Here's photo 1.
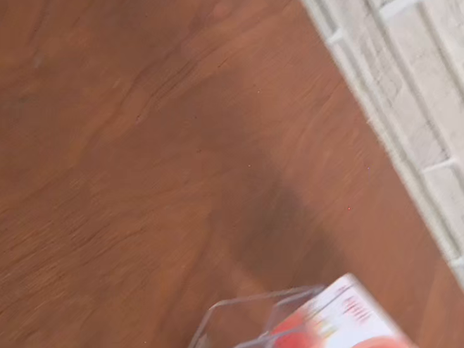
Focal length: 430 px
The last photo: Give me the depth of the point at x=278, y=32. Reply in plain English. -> The depth is 0.424 m.
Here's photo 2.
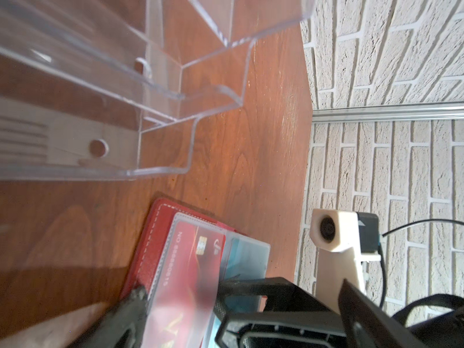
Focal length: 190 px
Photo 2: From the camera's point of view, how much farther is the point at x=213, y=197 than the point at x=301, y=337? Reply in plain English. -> 0.046 m.
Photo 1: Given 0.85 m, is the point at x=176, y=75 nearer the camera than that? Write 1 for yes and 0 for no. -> 1
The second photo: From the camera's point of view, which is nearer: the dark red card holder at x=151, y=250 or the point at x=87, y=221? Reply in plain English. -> The point at x=87, y=221 is closest.
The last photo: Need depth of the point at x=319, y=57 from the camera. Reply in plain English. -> Estimated at 0.473 m.
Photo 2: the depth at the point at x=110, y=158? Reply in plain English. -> About 0.085 m.
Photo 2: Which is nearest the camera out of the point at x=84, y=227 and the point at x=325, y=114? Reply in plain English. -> It looks like the point at x=84, y=227 is nearer.
